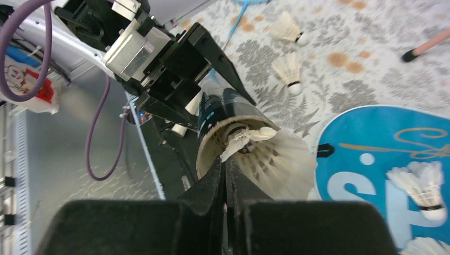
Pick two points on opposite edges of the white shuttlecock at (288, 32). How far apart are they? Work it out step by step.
Actual size ≈ 7.9 cm
Edges: (276, 20), (301, 45)
Apparent size = √((301 - 276)² + (45 - 20)²) = 35 px
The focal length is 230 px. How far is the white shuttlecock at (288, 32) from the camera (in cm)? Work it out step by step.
Depth = focal length · actual size / apparent size = 230 · 7.9 / 35 = 51.9 cm
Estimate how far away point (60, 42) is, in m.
0.436
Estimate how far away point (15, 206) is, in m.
0.583
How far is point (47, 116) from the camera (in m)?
0.685
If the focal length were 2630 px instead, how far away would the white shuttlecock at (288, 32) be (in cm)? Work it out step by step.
Depth = focal length · actual size / apparent size = 2630 · 7.9 / 35 = 593.6 cm
